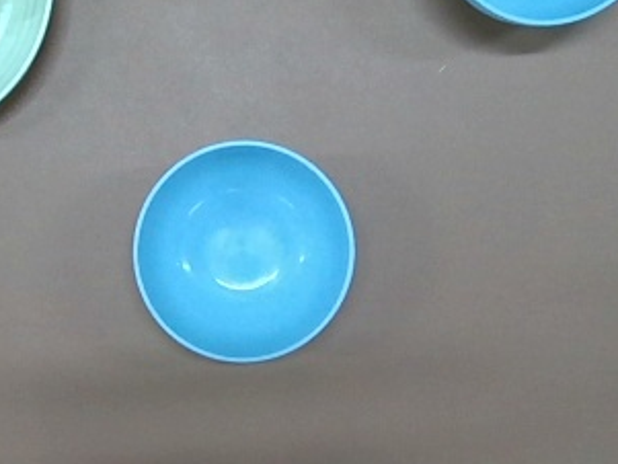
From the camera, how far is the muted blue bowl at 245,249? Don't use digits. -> fifty-three centimetres
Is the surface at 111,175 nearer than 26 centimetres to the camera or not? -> no
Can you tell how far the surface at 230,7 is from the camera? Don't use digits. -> fifty-three centimetres
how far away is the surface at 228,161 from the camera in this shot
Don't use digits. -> fifty centimetres
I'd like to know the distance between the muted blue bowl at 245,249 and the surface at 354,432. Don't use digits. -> fifteen centimetres
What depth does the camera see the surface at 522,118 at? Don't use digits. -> fifty-five centimetres
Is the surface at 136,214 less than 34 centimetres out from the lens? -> no
